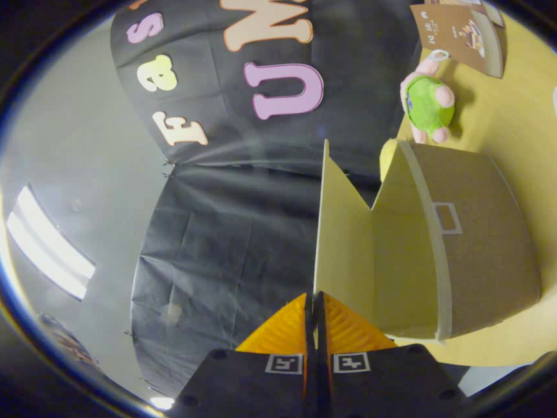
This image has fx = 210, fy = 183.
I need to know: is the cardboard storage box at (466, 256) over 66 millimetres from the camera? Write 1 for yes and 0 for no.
1
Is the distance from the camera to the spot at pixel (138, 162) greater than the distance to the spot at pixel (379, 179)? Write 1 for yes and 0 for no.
1
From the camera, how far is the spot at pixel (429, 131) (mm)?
316 millimetres.
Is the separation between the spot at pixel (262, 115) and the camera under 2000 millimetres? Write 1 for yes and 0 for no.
1
